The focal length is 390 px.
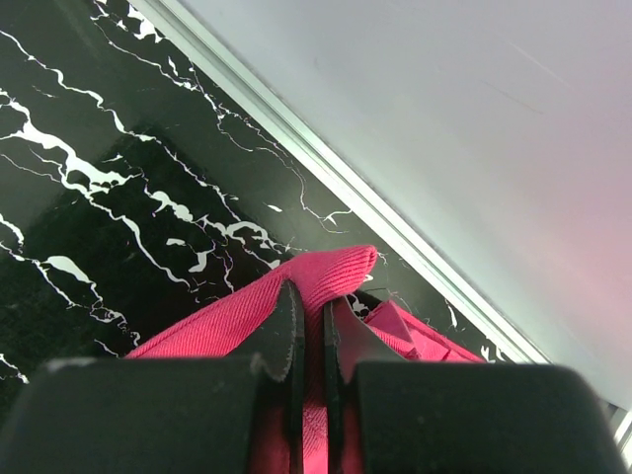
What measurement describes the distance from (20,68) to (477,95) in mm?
252

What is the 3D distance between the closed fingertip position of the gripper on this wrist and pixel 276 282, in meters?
0.015

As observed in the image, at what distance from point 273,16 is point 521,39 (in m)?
0.131

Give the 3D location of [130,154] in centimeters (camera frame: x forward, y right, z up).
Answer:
(24.1, -11.9, 5.5)

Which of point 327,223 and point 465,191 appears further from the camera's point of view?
point 327,223

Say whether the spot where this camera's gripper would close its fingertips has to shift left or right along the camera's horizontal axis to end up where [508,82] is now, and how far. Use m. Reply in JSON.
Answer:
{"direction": "right", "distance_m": 0.072}

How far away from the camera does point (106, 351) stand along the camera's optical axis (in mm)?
242

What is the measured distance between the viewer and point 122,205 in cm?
24.1

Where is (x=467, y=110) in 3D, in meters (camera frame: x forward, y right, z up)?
(0.168, 0.065, 0.057)

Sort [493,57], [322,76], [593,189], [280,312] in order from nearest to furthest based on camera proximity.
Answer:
[280,312] < [493,57] < [593,189] < [322,76]

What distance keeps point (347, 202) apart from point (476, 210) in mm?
91

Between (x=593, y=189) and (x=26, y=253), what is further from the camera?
(x=26, y=253)

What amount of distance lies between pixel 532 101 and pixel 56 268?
26.4 centimetres

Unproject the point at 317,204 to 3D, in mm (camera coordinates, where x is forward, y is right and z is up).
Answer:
(277, -2, 26)

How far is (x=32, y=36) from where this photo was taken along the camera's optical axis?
0.224 metres

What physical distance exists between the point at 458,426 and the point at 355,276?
98 millimetres

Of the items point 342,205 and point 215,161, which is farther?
point 342,205

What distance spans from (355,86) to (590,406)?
200mm

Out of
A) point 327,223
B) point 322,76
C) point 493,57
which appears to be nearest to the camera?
point 493,57

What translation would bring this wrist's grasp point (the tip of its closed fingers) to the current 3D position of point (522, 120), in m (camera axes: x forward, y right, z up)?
(0.004, 0.083, 0.068)

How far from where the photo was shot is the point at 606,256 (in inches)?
7.45

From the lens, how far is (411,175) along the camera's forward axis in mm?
245

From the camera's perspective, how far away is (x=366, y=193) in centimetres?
28.8

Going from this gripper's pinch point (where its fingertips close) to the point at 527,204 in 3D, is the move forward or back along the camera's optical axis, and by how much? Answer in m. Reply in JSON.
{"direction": "forward", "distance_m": 0.046}

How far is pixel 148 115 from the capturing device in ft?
0.799

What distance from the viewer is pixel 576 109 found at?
13.4 centimetres

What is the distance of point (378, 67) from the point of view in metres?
0.182
